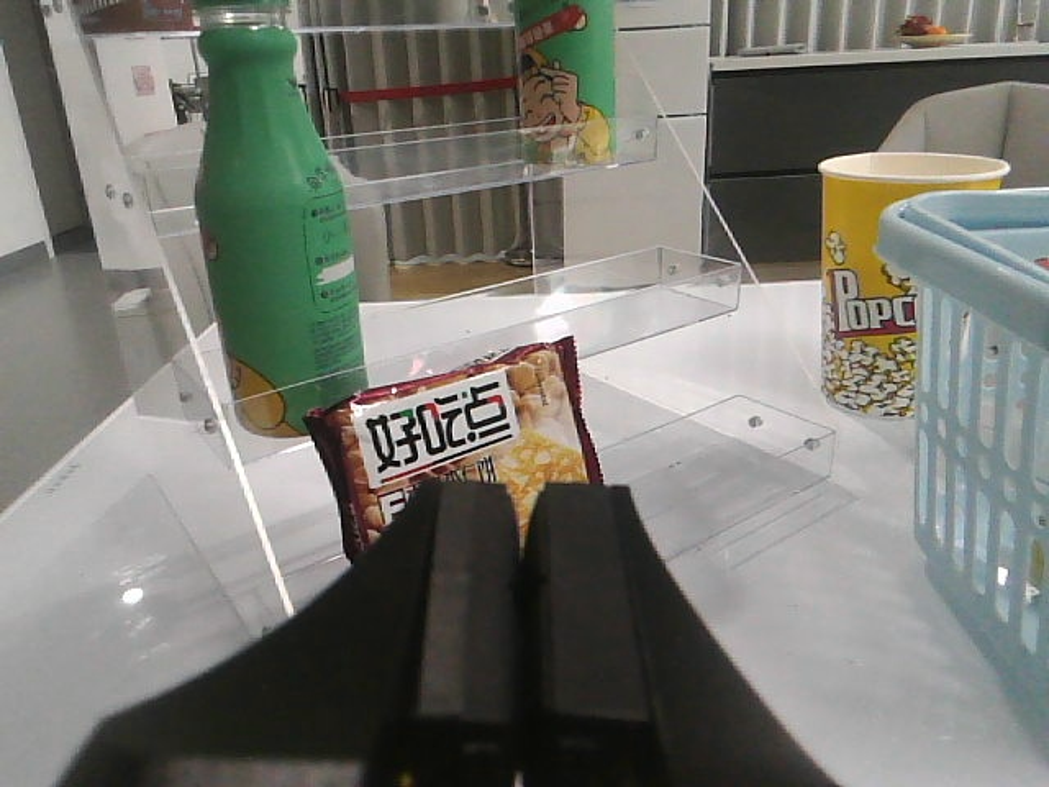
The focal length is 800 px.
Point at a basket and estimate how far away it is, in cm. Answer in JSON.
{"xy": [984, 377], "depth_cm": 33.9}
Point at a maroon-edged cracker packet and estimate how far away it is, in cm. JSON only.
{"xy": [461, 440], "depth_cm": 37.2}
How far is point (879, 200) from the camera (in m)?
0.534
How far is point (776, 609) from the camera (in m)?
0.403
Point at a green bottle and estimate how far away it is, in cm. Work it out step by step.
Pixel: (281, 246)
Edge pixels: (198, 225), (346, 204)
Apparent span = sqrt((346 - 198)^2 + (225 - 204)^2) = 149 px
True span ≈ 6.4 cm
Distance = focal length * true span / apparent span = 800 * 6.4 / 149 = 34.4 cm
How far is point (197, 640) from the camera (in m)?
0.401
